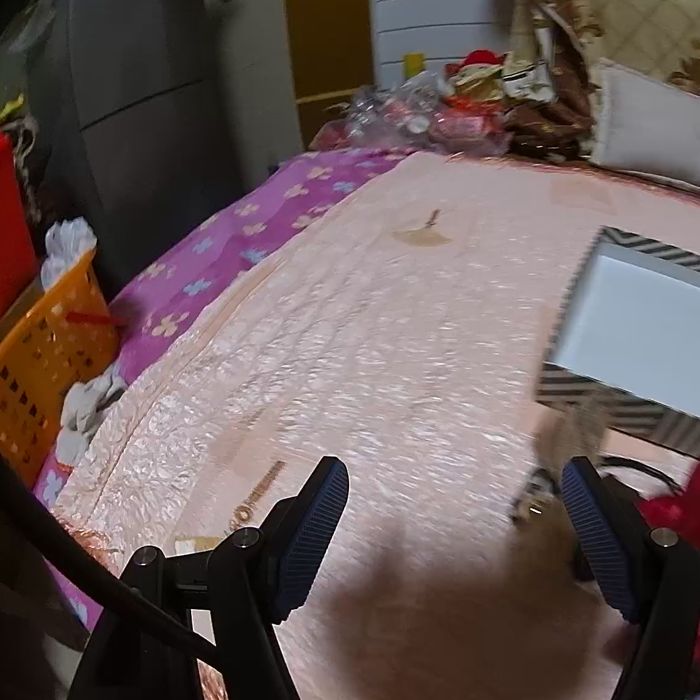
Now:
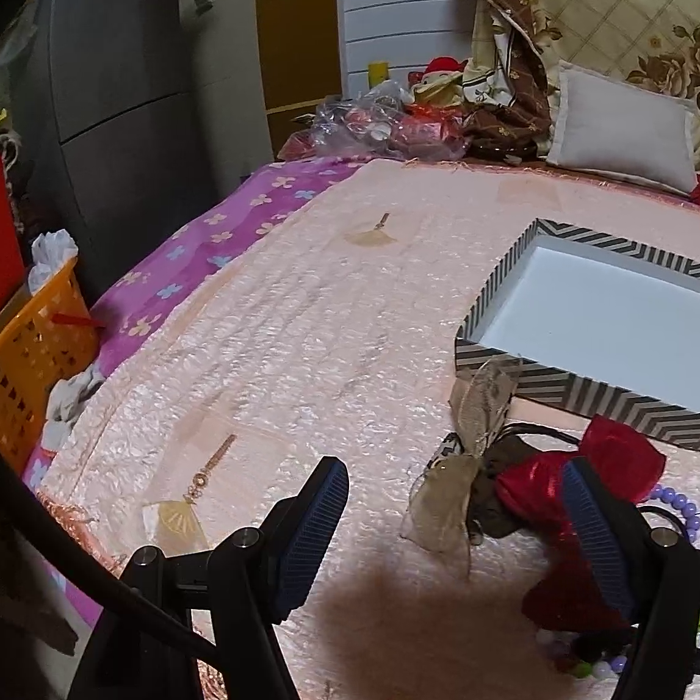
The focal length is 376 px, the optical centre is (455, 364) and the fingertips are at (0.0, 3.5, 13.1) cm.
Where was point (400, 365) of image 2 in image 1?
[471, 386]
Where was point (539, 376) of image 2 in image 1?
[631, 407]
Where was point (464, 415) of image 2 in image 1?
[559, 451]
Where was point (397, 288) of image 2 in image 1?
[458, 295]
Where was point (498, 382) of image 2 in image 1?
[598, 416]
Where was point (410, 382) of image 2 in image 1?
[484, 406]
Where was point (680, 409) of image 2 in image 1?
out of view
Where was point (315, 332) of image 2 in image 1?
[370, 342]
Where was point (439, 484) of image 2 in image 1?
[531, 529]
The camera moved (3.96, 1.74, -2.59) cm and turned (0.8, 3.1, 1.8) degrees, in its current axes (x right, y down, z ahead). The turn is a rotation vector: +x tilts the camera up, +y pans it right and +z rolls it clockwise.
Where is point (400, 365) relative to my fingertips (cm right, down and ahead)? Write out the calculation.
Same point in image 1: (471, 386)
Lens distortion: small
Without the rotation = (471, 386) rotated by (-0.8, -3.1, -1.8) degrees = (451, 391)
Shift in x = 451 - 400 = 51 px
Pixels from centre = 451 - 455 = -4 px
Depth = (focal length · move right - pixels from centre · move ahead) / shift = (376 · 3.96 - (-4) · (-2.59)) / 51 = (1488.96 - 10.36) / 51 = 1478.6 / 51 = 29.0 cm
Right of the camera = (x - centre x) · depth / focal length = (400 - 455) · 29.0 / 376 = -4.2 cm
Down from the camera = (y - centre y) · depth / focal length = (365 - 364) · 29.0 / 376 = 0.1 cm
Offset = (right, down, depth) - fingertips = (-4.2, 0.1, 29.0) - (0.0, 3.5, 13.1) = (-4.2, -3.4, 15.9) cm
Between the fingers? no
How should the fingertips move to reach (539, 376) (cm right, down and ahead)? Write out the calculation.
Same point in image 1: (631, 407)
Lens distortion: too large to triangulate
Depth by eye ≈ 23.1 cm
Right of the camera = (x - centre x) · depth / focal length = (539 - 455) · 23.1 / 376 = 5.2 cm
Down from the camera = (y - centre y) · depth / focal length = (376 - 364) · 23.1 / 376 = 0.7 cm
Offset = (right, down, depth) - fingertips = (5.2, 0.7, 23.1) - (0.0, 3.5, 13.1) = (5.2, -2.8, 10.0) cm
Between the fingers? no
